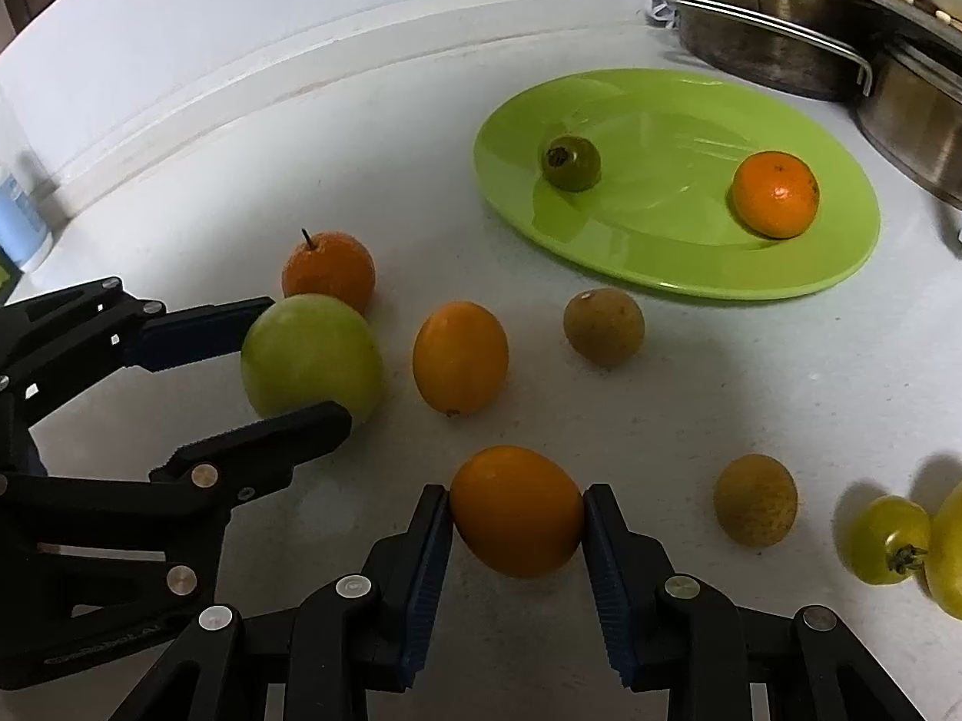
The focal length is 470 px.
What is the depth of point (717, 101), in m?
0.260
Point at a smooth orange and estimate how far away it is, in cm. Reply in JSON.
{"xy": [460, 356], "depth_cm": 14.7}
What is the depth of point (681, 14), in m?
0.328
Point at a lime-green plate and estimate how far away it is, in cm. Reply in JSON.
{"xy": [673, 134], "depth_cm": 25.1}
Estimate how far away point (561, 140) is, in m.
0.207
